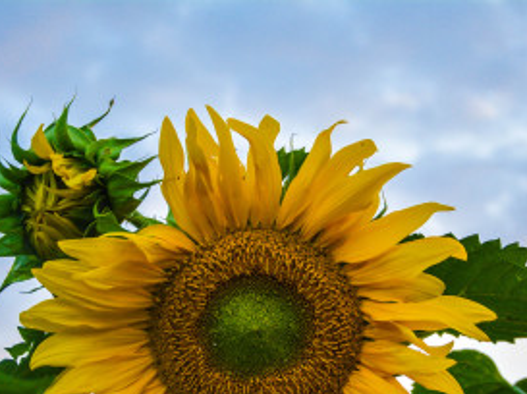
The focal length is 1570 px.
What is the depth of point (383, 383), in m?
0.611
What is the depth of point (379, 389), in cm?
61.2
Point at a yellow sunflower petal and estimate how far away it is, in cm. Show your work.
Location: (435, 315)
Edges: (361, 308), (493, 319)
Size in the image = √((493 - 361)² + (319 - 308)²) = 132 px
Real size ≈ 5.0 cm
Depth = focal length · real size / size in the image = 1570 · 5.0 / 132 = 59.5 cm
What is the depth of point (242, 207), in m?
0.612
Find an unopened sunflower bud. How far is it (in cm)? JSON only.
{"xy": [60, 194], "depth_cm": 60.4}
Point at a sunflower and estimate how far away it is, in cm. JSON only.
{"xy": [253, 340], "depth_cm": 64.2}
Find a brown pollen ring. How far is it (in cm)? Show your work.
Location: (278, 385)
Edges: (161, 379), (356, 292)
Size in the image = √((356 - 161)² + (379 - 292)²) = 214 px
Real size ≈ 8.5 cm
Depth = focal length · real size / size in the image = 1570 · 8.5 / 214 = 62.4 cm
